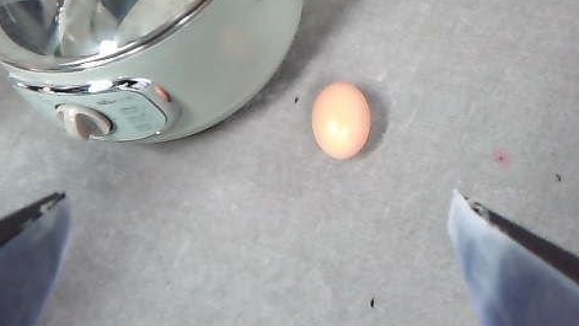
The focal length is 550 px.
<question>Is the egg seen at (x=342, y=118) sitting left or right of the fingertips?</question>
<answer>Right.</answer>
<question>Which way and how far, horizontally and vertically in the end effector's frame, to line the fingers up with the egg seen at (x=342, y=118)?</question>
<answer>Right by 5.0 cm / down by 8.1 cm.</answer>
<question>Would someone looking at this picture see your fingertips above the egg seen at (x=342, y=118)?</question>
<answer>No.</answer>
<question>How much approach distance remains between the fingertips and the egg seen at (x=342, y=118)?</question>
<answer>About 24.5 cm.</answer>
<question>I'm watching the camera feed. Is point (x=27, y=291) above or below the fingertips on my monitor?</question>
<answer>Below.</answer>
